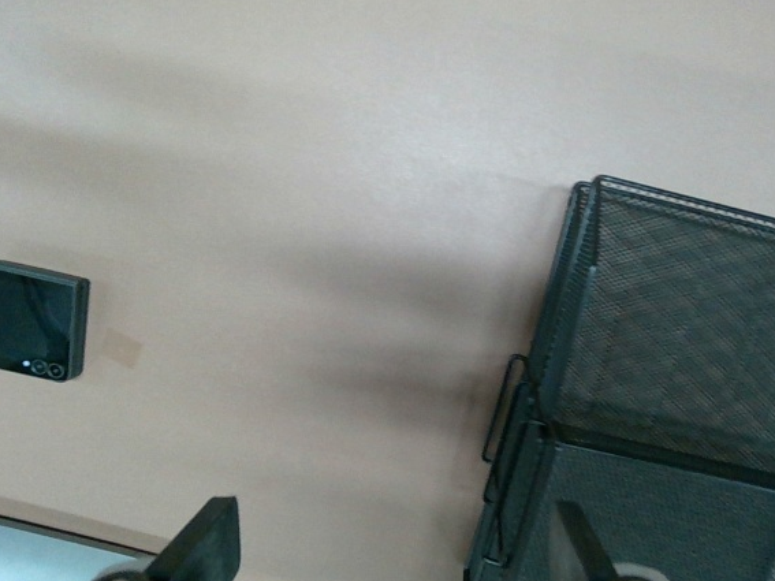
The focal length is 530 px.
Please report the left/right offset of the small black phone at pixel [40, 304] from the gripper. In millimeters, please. Left by 290 mm.
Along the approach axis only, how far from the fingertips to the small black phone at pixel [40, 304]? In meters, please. Roughly 0.248 m.
